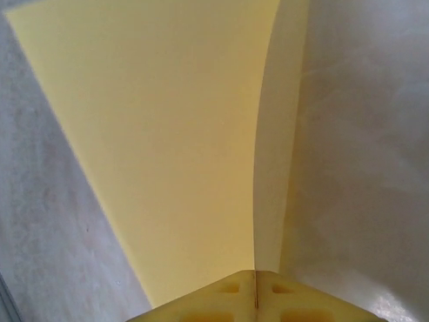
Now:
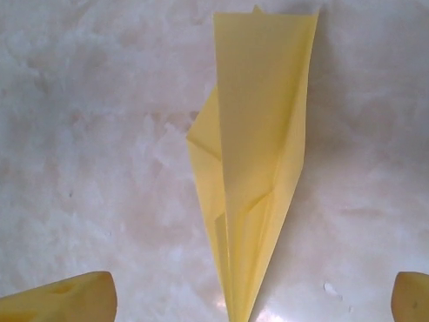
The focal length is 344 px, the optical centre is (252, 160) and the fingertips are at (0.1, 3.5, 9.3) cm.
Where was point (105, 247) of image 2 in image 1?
[117, 297]
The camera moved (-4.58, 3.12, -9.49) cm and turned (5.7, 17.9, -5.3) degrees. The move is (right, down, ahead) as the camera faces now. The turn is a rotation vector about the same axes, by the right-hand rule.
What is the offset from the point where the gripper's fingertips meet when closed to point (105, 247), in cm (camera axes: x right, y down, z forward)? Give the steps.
In image 1: (117, 297)
Lens distortion: small
Without the rotation = (117, 297) rotated by (-5.7, -17.9, 5.3) degrees = (-61, 351)
Shift in x = -61 - 105 = -166 px
Pixels from centre = -61 - 252 = -313 px
Depth = (focal length × move right - pixels from centre × move ahead) / shift = (344 × (-4.58) - (-313) × (-9.49)) / (-166) = (-1575.52 - 2970.37) / (-166) = -4545.89 / (-166) = 27.4 cm
Right of the camera = (x - centre x) × depth / focal length = (105 - 252) × 27.4 / 344 = -11.7 cm
Down from the camera = (y - centre y) × depth / focal length = (247 - 160) × 27.4 / 344 = 6.9 cm
Offset = (right, down, depth) - fingertips = (-11.7, 6.9, 27.4) - (0.1, 3.5, 9.3) = (-11.8, 3.4, 18.1) cm
Between the fingers? no
